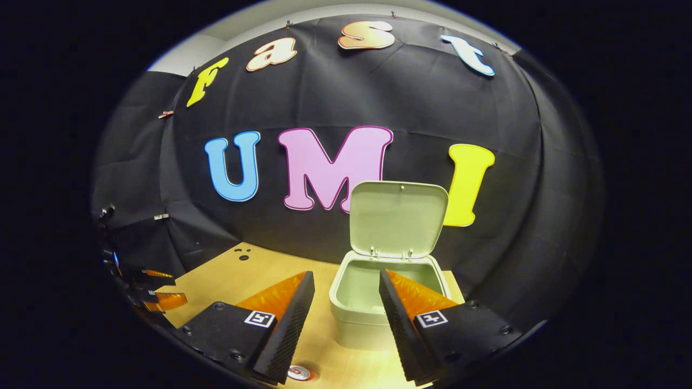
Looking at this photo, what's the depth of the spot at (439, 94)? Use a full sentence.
The spot at (439, 94) has a depth from the camera of 0.350 metres.
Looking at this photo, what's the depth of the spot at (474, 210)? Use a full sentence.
The spot at (474, 210) has a depth from the camera of 0.443 metres.
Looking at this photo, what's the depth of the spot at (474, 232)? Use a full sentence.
The spot at (474, 232) has a depth from the camera of 0.473 metres.
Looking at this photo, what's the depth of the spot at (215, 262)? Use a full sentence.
The spot at (215, 262) has a depth from the camera of 0.610 metres.
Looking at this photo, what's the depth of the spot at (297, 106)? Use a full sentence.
The spot at (297, 106) has a depth from the camera of 0.440 metres.
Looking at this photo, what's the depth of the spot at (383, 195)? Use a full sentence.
The spot at (383, 195) has a depth from the camera of 0.311 metres.
